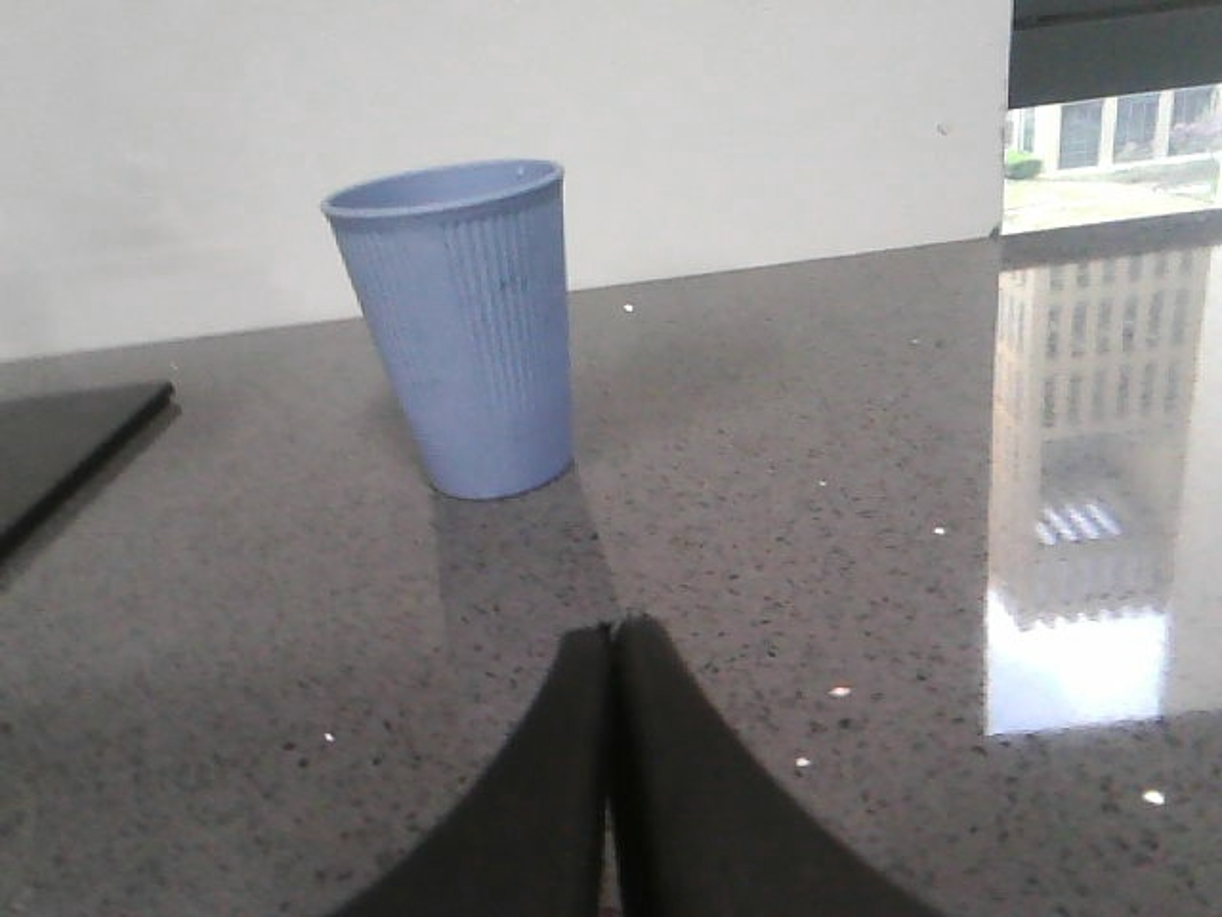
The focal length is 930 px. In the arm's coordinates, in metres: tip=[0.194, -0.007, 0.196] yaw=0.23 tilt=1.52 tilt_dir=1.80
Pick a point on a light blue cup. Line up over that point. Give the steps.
Light blue cup: pixel (451, 249)
Going straight down, the gripper lands: below the picture
Offset right in the picture ≈ -0.046 m
Offset up in the picture ≈ 0.196 m
Picture right, in the arm's axes = (cos(yaw), sin(yaw)) = (cos(0.23), sin(0.23)) = (0.974, 0.228)
Picture up, in the arm's axes = (-sin(yaw), cos(yaw)) = (-0.228, 0.974)
Move = offset right × picture right + offset up × picture up = -0.046 × (0.974, 0.228) + 0.196 × (-0.228, 0.974) = (-0.089, 0.180) m
Target = tip + move = (0.194, -0.007) + (-0.089, 0.180) = (0.105, 0.173) m
Length of the move = √((-0.089)² + 0.180²) = 0.201 m
Already lined up (within 0.02 m)? 0.201 ≥ 0.02, so no
